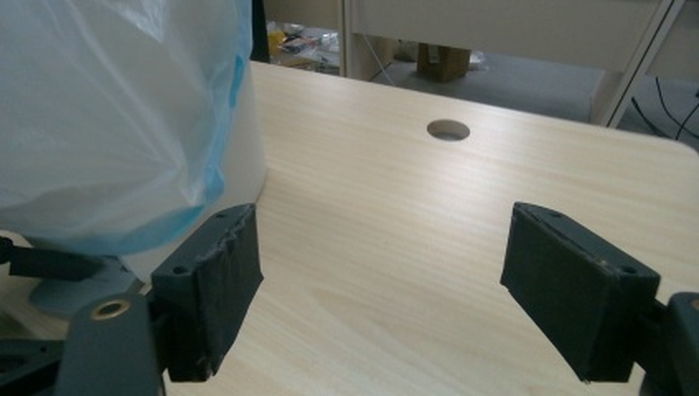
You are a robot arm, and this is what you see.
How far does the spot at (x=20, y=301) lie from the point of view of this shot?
I'd estimate 25.6 cm.

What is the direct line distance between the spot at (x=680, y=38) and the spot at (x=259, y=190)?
About 146.9 cm.

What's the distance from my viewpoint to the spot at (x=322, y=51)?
Depth: 211.4 cm.

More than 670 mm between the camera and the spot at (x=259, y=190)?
No.

